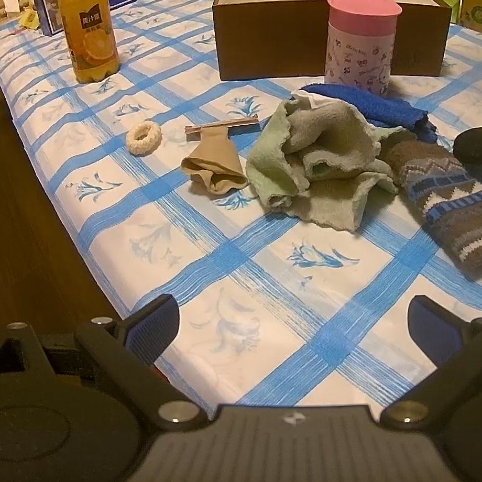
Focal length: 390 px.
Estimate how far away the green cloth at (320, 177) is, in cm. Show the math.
True size ≈ 11.0 cm
Edge pixels: (306, 220), (346, 102)
Apparent size = √((346 - 306)² + (220 - 102)²) = 125 px
Distance from the camera = focal length × true size / apparent size = 390 × 11.0 / 125 = 34.3 cm
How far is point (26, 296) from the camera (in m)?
0.889
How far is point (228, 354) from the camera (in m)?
0.263
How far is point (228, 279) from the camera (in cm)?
31.0
